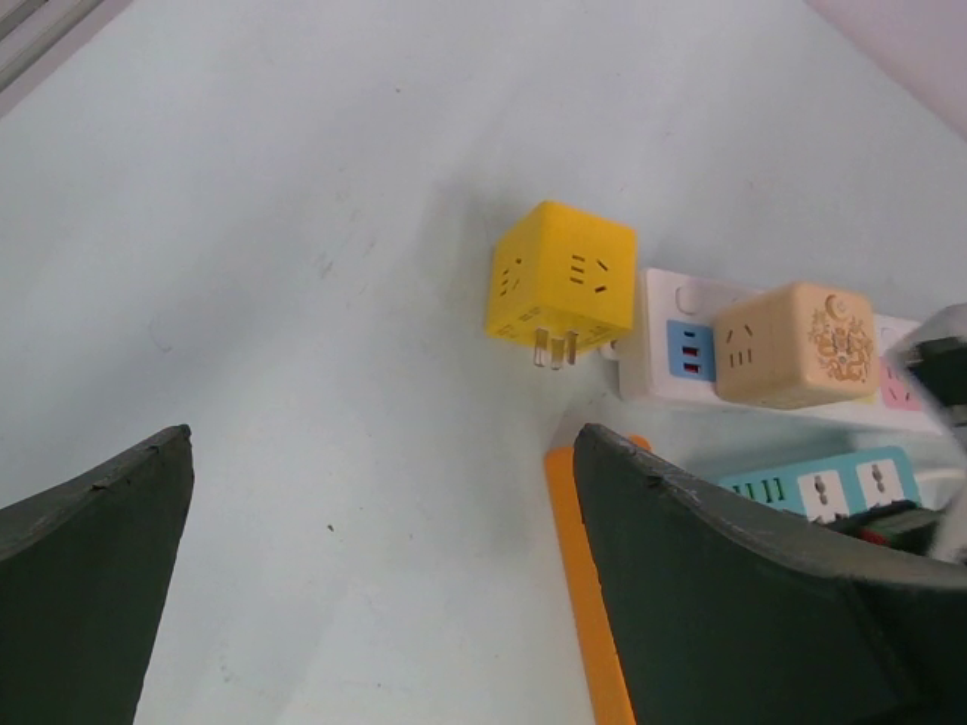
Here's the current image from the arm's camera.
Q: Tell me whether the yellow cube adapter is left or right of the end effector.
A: right
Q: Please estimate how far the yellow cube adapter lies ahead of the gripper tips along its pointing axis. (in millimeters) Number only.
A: 163
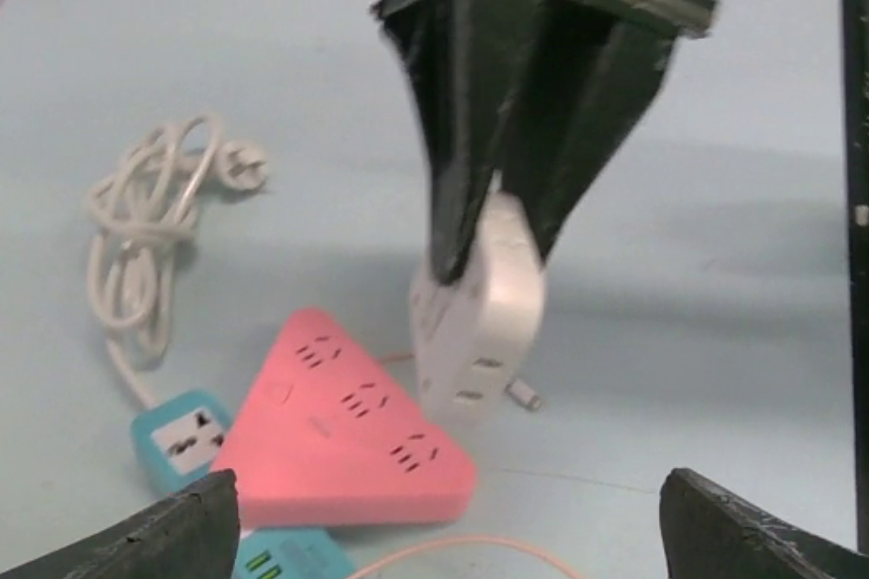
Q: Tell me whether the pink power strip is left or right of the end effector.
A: left
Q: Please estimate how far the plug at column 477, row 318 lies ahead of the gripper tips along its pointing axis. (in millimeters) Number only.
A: 57
